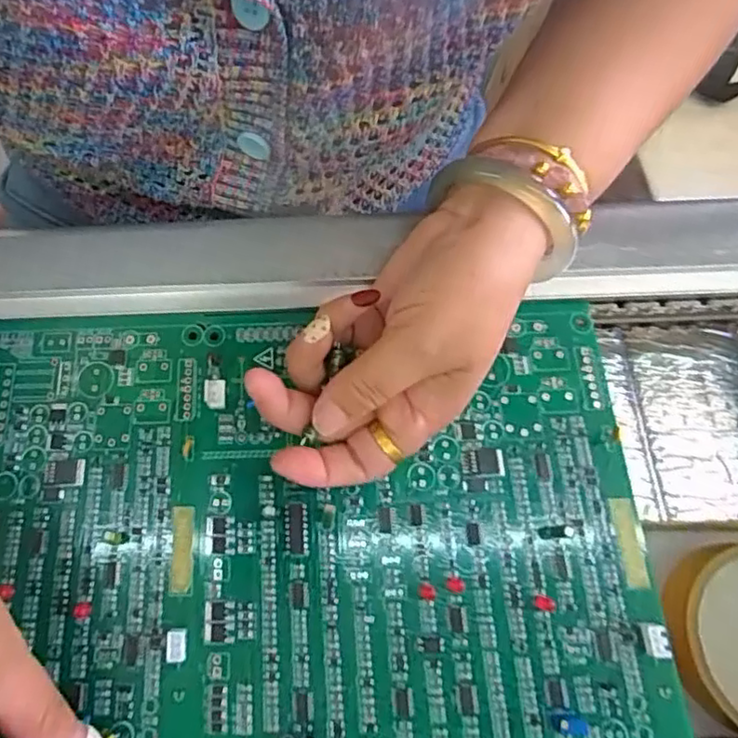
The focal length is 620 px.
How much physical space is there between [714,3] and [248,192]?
23.4 cm

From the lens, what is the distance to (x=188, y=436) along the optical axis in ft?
0.90

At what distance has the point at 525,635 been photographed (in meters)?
0.27

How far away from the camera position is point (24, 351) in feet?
0.90

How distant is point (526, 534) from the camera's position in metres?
0.28

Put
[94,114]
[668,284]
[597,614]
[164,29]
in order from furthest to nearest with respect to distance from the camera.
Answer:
[668,284], [597,614], [94,114], [164,29]

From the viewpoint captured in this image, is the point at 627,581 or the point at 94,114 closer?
the point at 94,114

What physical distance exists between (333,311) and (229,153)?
0.343ft

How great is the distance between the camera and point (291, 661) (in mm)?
257

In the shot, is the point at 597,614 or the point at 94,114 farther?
the point at 597,614

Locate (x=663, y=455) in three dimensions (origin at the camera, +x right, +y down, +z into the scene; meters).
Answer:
(0.159, 0.043, 0.394)

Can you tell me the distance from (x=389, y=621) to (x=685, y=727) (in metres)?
0.11

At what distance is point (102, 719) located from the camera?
244 mm

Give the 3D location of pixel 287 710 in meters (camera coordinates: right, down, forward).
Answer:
(-0.034, 0.125, 0.252)

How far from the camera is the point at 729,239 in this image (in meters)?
0.31

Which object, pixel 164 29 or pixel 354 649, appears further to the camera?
pixel 354 649

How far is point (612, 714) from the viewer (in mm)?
265

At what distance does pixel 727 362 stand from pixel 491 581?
23.6 cm

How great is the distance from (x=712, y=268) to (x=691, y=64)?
3.70 inches

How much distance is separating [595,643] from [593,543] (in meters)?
0.04

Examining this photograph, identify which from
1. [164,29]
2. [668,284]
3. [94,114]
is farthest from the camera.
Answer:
[668,284]

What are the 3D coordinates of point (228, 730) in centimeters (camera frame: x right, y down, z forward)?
(-5.6, 13.2, 24.9)

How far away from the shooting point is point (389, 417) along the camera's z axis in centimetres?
25.4
